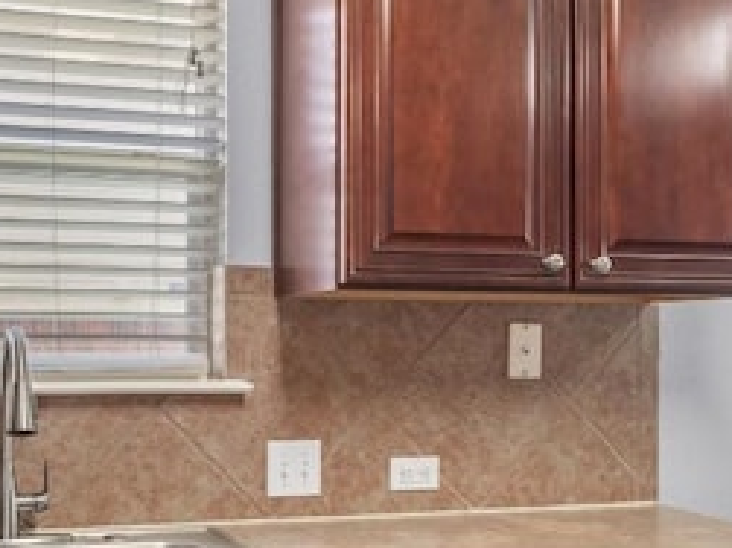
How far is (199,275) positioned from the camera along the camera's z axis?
6.74 ft

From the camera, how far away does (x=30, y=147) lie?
6.27 ft

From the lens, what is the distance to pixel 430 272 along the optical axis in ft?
6.10

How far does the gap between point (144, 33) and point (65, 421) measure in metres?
0.83

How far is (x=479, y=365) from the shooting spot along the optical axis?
2266 millimetres

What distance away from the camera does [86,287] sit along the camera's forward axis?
1.95m

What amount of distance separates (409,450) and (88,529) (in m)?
0.73

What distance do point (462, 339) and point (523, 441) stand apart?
279mm

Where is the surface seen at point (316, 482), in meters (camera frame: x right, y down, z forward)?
(-0.11, 0.45, 2.08)

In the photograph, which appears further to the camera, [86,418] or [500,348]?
[500,348]

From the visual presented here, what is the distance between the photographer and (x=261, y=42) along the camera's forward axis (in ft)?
6.91

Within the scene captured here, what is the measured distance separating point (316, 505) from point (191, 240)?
0.63 m

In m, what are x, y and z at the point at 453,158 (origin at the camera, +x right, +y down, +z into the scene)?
(0.15, -0.21, 1.89)

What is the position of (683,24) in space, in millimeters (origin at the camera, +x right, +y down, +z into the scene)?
(596, -480, 2106)

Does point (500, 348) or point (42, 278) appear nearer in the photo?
point (42, 278)

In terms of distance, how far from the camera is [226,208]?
2.06 meters

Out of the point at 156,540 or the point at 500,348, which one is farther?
the point at 500,348

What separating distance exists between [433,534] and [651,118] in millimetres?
920

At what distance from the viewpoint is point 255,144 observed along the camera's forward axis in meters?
2.09

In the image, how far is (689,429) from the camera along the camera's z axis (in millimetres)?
2523

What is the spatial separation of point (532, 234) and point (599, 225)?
5.5 inches
